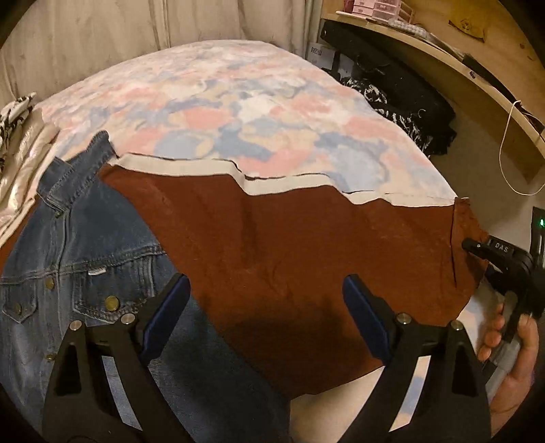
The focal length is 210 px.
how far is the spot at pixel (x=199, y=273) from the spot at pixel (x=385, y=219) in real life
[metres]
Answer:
0.253
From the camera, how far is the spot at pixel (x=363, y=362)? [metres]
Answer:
0.160
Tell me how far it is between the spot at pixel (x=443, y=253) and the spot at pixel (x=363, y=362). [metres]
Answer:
0.218
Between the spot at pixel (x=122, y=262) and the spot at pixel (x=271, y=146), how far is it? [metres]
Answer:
0.282
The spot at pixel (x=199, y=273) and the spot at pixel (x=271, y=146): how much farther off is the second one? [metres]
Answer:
0.148
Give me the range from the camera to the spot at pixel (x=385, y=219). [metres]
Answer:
0.271
